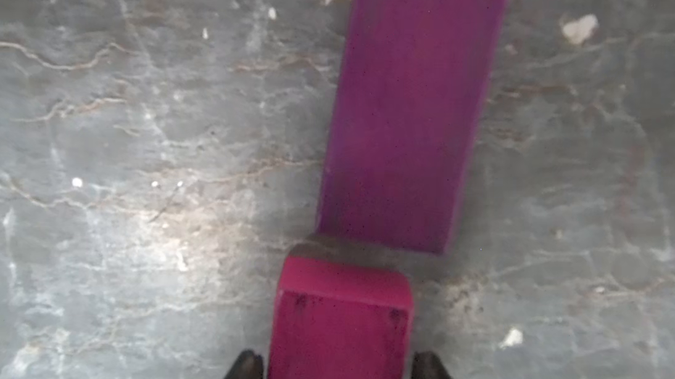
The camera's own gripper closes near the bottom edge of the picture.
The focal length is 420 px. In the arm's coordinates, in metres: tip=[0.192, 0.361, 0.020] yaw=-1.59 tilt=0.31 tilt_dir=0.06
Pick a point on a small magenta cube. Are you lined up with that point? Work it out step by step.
Small magenta cube: pixel (338, 353)
Going straight down, the gripper lands at: (345, 369)
Gap right in the picture ~ -0.001 m
Gap up in the picture ~ 0.008 m
Picture right, in the arm's axes = (cos(yaw), sin(yaw)) = (cos(-1.59), sin(-1.59)) = (-0.019, -1.000)
Picture up, in the arm's axes = (-sin(yaw), cos(yaw)) = (1.000, -0.019)
Move = gap right * picture right + gap up * picture up = -0.001 * (-0.019, -1.000) + 0.008 * (1.000, -0.019) = (0.008, 0.001) m
Goal = tip + move = (0.192, 0.361) + (0.008, 0.001) = (0.200, 0.362) m
Distance to move = sqrt(0.008**2 + 0.001**2) = 0.008 m
Lined up (within 0.02 m)? 0.008 < 0.02, so yes
